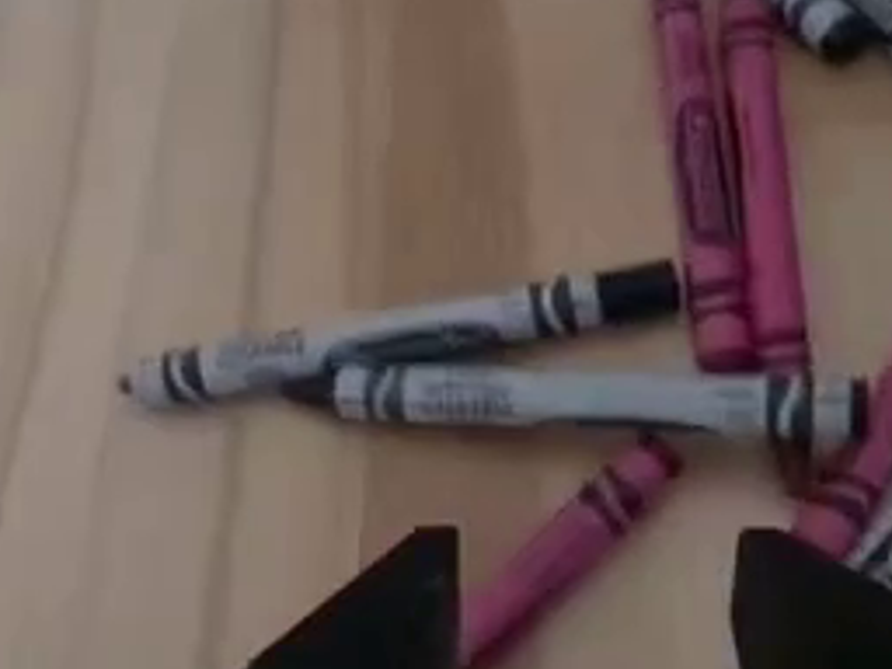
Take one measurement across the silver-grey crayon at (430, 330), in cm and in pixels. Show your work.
Real span: about 9.0 cm
Edges: (127, 387), (679, 285)
Span in the image = sqrt((679 - 127)^2 + (387 - 285)^2) = 561 px
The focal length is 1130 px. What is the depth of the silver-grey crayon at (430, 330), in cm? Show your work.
Depth = focal length * real span / span in the image = 1130 * 9.0 / 561 = 18.1 cm
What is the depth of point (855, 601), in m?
0.09
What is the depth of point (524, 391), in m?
0.17
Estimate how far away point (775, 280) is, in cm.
17.2
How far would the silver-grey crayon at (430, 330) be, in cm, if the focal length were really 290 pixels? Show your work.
Depth = focal length * real span / span in the image = 290 * 9.0 / 561 = 4.7 cm
